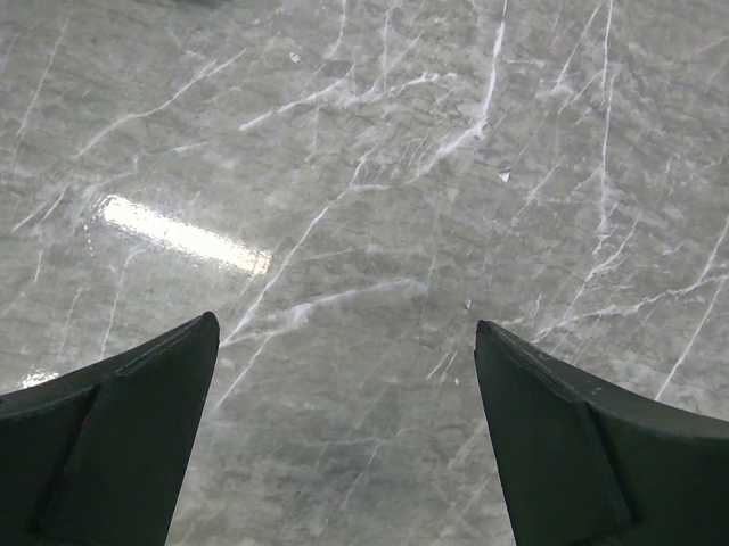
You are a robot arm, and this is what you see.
| the surface at (x=82, y=36) distance from the surface at (x=616, y=266) | 42 centimetres |
| the surface at (x=616, y=266) depth estimate | 36 centimetres |
| camera-nearest of the surface at (x=440, y=61) and the surface at (x=530, y=501) | The surface at (x=530, y=501) |
